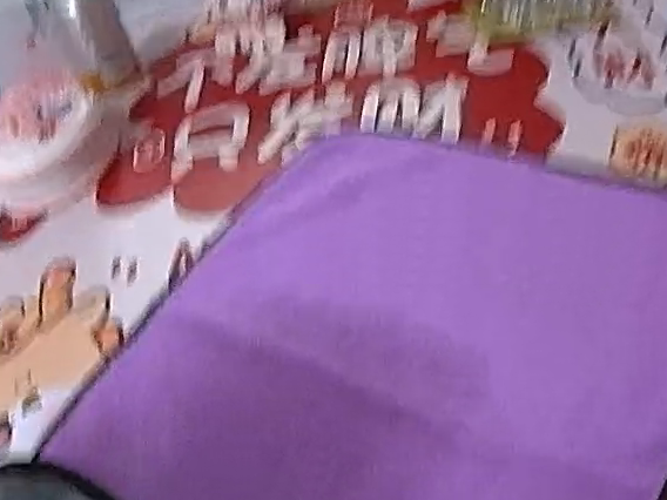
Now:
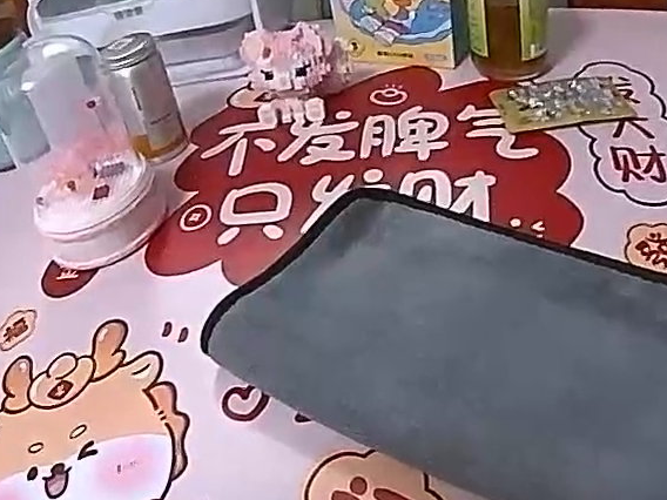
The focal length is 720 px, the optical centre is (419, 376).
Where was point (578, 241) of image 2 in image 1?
[558, 146]
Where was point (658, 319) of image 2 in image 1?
[649, 233]
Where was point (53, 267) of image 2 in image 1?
[3, 217]
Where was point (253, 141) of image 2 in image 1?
[209, 72]
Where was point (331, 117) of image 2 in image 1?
[292, 42]
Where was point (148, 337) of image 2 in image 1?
[97, 277]
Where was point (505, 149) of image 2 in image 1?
[477, 61]
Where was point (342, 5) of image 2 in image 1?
out of view
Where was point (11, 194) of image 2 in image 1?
out of view
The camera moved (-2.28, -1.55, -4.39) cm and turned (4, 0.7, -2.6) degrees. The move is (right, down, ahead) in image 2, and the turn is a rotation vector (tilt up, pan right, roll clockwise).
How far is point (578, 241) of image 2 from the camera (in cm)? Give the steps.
Same point in image 1: (558, 146)
Lens distortion: too large to triangulate
Depth ≈ 48.3 cm
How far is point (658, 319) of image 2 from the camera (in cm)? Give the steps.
Same point in image 1: (649, 233)
Lens distortion: too large to triangulate
Depth ≈ 41.7 cm
